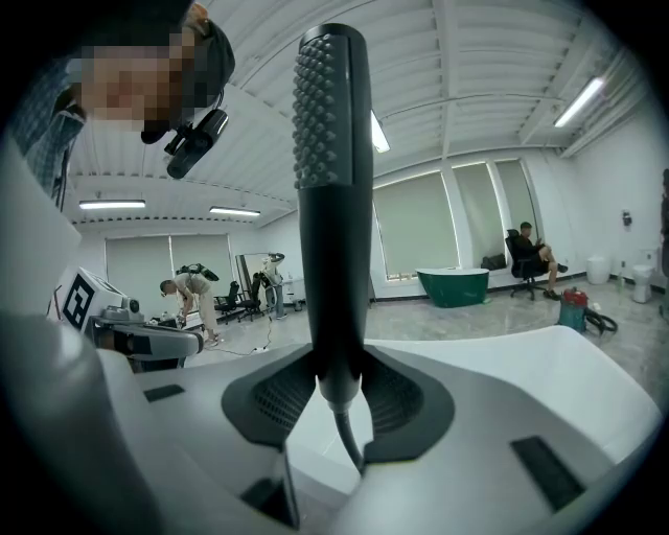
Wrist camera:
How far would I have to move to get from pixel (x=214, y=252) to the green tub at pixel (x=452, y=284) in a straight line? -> Just about 6.21 m.
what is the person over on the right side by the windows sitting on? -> they're sitting on a black office chair.
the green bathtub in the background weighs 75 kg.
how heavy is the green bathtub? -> 75 kg
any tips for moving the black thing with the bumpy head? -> grip the handle firmly, don't yank the hose
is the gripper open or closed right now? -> it's closed around a black handle.
